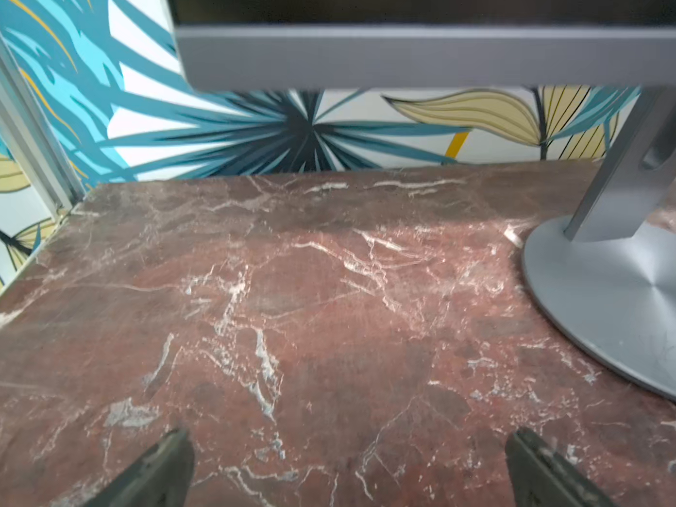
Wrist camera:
sensor-to-point (244, 117) distance: 16.1 inches
depth offset point (174, 216) relative to point (214, 67): 10.4 inches
point (411, 205) to point (69, 458) depth separation: 7.4 inches
excess range of point (615, 124) relative to point (401, 463): 10.6 inches
